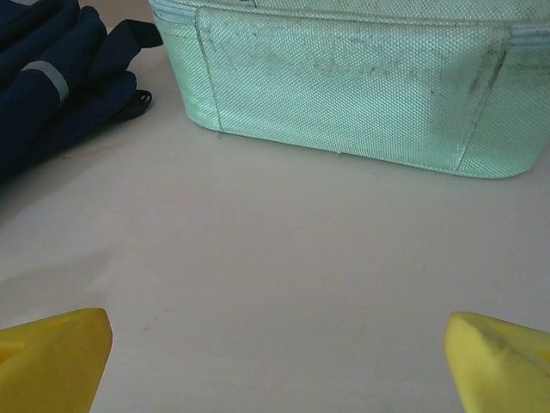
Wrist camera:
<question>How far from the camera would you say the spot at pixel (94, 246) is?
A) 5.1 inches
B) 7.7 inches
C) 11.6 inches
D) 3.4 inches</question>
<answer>B)</answer>
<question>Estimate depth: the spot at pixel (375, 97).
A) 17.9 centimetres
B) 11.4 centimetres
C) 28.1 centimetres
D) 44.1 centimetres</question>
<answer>A)</answer>
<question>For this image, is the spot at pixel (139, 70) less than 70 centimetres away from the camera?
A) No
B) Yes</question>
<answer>B)</answer>
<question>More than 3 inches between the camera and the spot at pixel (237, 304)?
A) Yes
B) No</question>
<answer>A)</answer>
